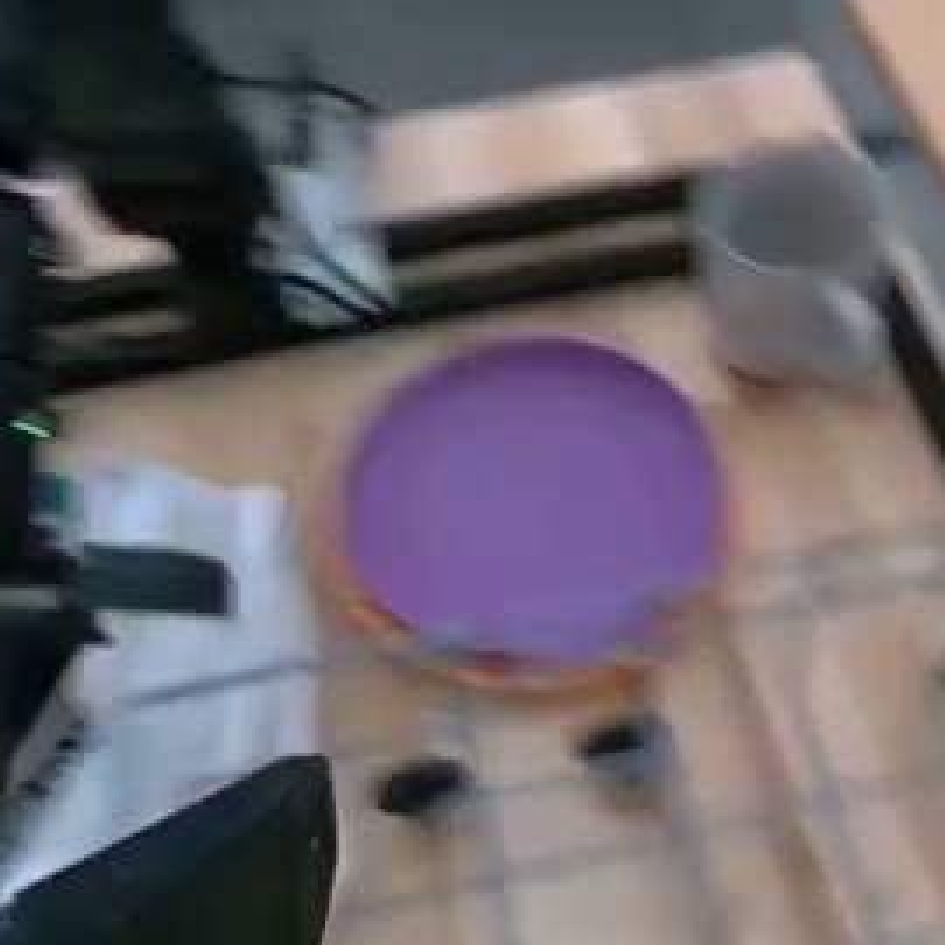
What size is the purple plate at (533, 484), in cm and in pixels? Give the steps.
True size ≈ 19.7 cm
Edge pixels: (344, 502), (722, 502)
Size in the image = 722 − 344 = 378 px
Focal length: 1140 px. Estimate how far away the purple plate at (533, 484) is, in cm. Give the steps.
Distance from the camera = focal length × true size / size in the image = 1140 × 19.7 / 378 = 59.4 cm
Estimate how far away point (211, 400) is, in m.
0.652
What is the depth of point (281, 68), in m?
0.769
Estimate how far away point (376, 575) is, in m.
0.578
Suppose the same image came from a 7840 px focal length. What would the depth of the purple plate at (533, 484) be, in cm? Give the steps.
Distance from the camera = focal length × true size / size in the image = 7840 × 19.7 / 378 = 408.6 cm
